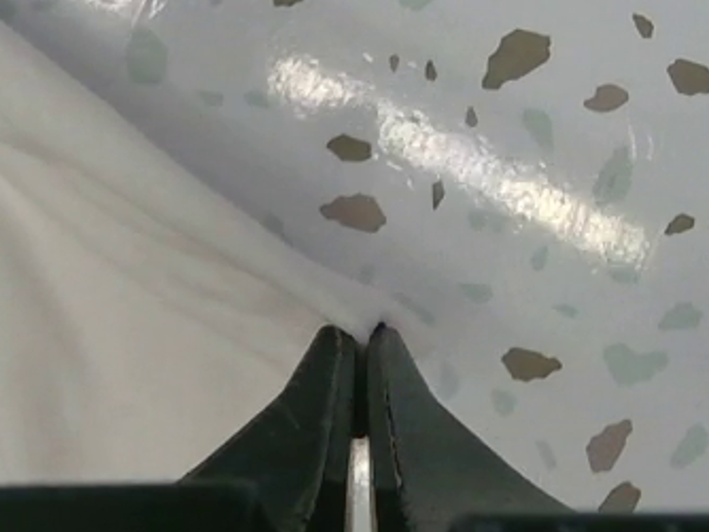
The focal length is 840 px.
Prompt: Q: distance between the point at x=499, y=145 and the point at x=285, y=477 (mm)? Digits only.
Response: 202

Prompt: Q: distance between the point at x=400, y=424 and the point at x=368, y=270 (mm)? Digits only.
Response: 176

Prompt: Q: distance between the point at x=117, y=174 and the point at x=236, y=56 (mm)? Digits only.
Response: 52

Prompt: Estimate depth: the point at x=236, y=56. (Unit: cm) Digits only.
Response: 26.0

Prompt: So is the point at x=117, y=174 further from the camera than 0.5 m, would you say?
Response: No

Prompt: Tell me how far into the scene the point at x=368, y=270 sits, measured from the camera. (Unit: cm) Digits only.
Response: 27.1

